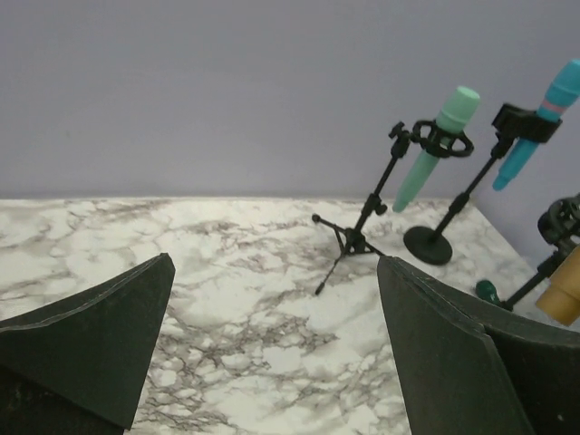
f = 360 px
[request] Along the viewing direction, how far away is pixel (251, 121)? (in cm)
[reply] 63.5
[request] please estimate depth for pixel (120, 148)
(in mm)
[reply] 594
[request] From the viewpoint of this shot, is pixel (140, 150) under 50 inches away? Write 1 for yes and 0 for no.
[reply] 1
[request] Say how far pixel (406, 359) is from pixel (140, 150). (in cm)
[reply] 60.1
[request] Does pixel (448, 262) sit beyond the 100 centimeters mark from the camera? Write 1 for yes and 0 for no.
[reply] 0
